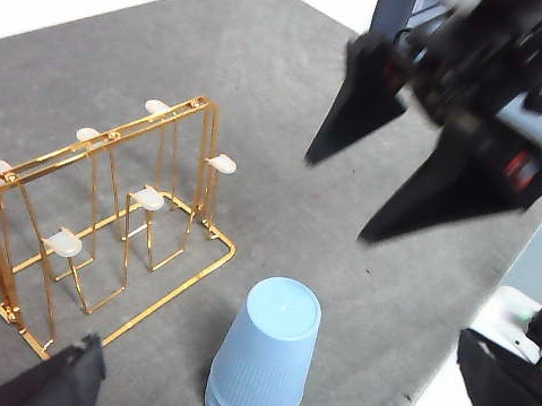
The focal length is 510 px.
The distance from the camera to the gold cupholder located at [99, 224] comes out to 600mm.
The distance from the camera to the surface at [72, 243] comes out to 389mm.
From where the picture was taken, the surface at [422, 364] is about 546mm away.
